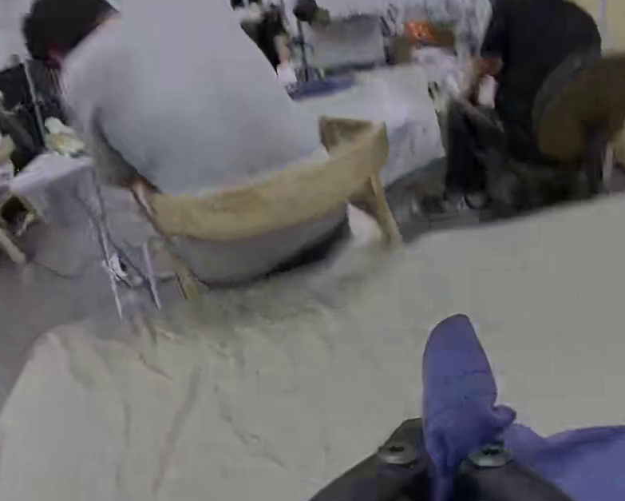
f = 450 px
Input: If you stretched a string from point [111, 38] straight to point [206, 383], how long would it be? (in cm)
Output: 60.9
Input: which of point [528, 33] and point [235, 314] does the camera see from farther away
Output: point [528, 33]
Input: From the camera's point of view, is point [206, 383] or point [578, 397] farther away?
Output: point [206, 383]
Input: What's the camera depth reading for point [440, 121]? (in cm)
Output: 178.6
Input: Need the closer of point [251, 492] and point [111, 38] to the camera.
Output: point [251, 492]
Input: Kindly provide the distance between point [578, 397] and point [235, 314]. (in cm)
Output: 60.8
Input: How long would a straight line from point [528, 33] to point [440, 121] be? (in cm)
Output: 65.0
